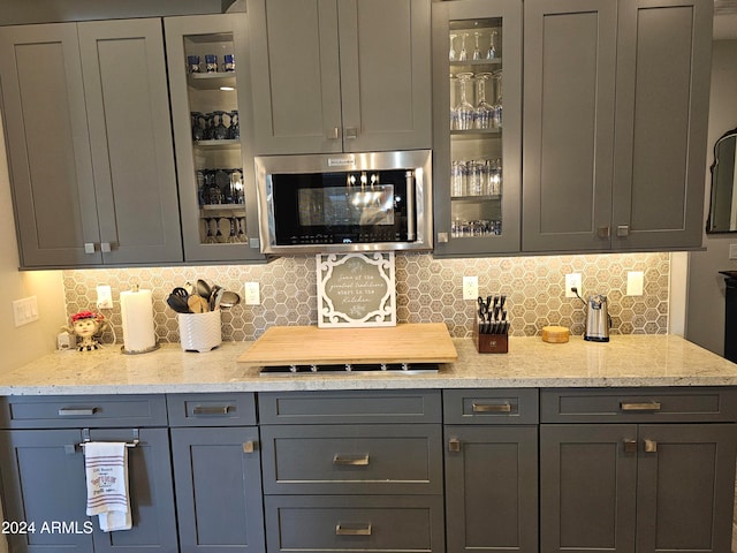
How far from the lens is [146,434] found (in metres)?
1.89

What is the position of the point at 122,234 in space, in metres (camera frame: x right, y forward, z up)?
(-1.13, 2.12, 0.19)

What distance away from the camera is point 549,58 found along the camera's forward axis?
1914mm

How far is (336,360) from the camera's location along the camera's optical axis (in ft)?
6.14

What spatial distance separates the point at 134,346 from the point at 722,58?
4543mm

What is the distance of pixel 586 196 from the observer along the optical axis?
6.47 ft

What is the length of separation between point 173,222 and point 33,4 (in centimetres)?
114

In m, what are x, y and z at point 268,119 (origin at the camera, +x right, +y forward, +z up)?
(-0.43, 1.97, 0.67)

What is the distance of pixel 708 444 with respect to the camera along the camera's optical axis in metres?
1.79

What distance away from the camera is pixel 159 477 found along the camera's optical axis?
190 centimetres

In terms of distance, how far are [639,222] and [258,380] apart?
175 cm

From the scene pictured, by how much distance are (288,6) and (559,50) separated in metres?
1.14

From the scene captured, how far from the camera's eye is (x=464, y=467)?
184 cm

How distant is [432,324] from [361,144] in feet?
3.19

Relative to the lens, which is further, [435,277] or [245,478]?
[435,277]

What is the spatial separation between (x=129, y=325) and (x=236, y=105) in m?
1.19

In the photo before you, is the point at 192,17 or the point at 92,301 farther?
the point at 92,301

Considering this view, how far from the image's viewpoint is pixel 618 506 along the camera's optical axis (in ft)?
6.01

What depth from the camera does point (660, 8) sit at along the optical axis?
186 centimetres

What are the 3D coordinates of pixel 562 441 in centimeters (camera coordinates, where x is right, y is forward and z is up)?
(77, 182, -65)
